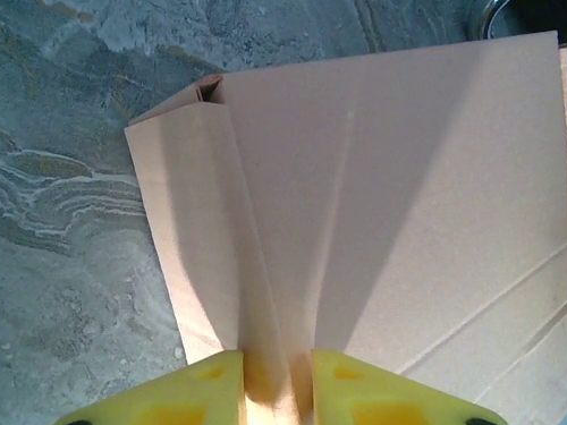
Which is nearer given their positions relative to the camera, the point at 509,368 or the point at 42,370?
the point at 42,370

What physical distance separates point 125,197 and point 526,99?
12.8cm

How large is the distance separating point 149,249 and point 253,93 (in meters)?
0.052

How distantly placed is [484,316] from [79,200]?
117 millimetres

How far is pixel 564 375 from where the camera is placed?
0.171 metres

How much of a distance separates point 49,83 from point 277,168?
5.6cm

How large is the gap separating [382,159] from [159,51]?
0.063 metres

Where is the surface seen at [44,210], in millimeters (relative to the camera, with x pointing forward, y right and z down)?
(97, -53, 0)

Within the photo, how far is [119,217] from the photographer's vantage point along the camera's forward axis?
108 mm

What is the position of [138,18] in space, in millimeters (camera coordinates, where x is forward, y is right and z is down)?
(110, -36, -49)

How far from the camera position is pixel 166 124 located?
0.295ft

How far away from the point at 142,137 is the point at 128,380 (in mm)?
60

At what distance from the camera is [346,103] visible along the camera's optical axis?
9.7cm

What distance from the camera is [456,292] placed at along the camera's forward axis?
0.408 ft

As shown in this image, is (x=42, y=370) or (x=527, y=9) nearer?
(x=42, y=370)

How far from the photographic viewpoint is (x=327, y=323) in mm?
95

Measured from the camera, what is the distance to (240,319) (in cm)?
8.9

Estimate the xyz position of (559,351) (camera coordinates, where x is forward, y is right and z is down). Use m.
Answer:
(0.168, 0.103, 0.052)

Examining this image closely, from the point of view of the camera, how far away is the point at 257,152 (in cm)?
8.4

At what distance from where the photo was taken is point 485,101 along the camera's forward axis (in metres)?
0.130

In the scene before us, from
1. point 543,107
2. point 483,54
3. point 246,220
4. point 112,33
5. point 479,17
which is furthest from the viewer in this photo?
point 479,17

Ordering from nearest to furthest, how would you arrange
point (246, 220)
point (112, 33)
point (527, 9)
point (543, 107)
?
point (246, 220) → point (112, 33) → point (543, 107) → point (527, 9)

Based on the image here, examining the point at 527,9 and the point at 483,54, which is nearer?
the point at 483,54
